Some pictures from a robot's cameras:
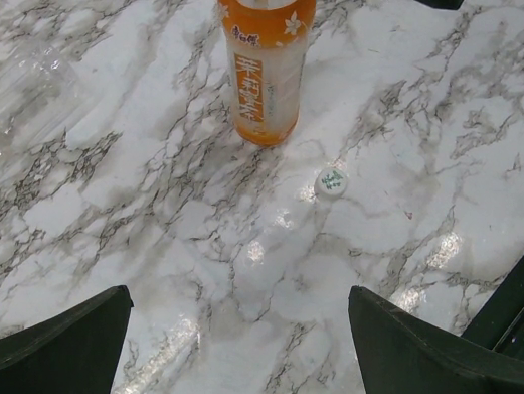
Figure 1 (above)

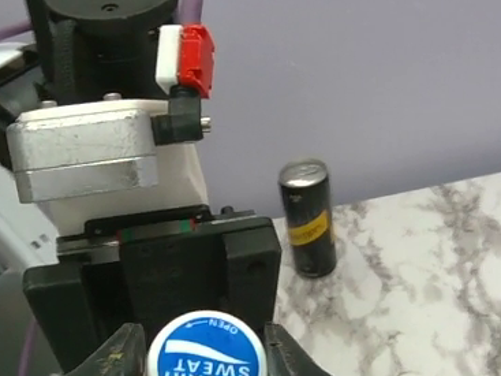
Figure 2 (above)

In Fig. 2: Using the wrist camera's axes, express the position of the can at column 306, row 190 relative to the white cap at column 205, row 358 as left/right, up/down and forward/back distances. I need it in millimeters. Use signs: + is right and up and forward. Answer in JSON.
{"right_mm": 91, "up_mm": 101, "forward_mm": 449}
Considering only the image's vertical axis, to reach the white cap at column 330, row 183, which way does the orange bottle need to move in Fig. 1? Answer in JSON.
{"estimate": "down"}
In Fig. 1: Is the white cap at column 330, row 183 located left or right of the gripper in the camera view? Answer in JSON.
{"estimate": "right"}
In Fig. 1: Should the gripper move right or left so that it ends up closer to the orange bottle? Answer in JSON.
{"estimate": "right"}
